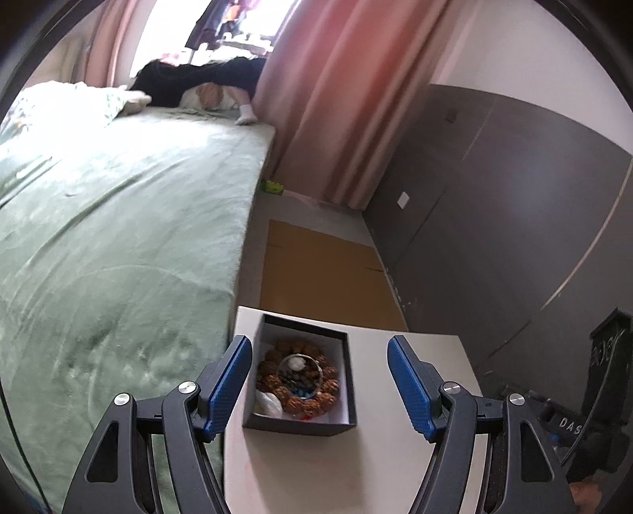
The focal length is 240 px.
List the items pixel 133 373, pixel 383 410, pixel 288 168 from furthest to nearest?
pixel 288 168
pixel 383 410
pixel 133 373

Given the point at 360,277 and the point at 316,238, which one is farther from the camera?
the point at 316,238

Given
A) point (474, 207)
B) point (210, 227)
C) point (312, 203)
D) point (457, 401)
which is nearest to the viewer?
point (457, 401)

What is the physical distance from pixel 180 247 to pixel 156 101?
149.4cm

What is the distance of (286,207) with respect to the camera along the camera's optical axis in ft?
4.90

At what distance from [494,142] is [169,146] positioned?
1269 mm

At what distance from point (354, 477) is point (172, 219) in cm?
50.1

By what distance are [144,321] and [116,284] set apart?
8.0 centimetres

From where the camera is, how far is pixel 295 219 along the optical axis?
1431mm

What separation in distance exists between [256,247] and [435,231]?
0.85 metres

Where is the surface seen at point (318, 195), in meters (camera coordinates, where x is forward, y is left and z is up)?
(1.635, -0.002, 0.546)

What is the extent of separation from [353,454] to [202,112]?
1.57 metres

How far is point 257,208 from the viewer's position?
4.505 ft

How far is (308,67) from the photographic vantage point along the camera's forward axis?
104.5 centimetres

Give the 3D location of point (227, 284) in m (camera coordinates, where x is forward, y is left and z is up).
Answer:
(0.348, 0.137, -0.015)

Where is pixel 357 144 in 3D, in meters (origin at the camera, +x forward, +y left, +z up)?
(1.396, -0.253, 0.837)

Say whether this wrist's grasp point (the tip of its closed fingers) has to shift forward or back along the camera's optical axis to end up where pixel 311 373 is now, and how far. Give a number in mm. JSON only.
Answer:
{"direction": "forward", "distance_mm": 127}

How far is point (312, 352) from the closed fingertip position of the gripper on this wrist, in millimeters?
152

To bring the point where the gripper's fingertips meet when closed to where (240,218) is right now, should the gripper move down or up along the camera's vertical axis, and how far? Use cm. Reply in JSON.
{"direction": "up", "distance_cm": 15.1}

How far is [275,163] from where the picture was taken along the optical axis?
1.48 metres

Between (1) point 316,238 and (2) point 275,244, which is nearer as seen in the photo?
(2) point 275,244

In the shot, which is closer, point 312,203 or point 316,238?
point 316,238

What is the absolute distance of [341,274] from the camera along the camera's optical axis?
3.957ft

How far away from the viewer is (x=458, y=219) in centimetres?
91.5

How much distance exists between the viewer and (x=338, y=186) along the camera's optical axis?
159.8cm

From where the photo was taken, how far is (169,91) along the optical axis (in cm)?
101.0

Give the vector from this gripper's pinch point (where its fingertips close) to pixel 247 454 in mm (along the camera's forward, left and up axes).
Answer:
(59, 71, -147)
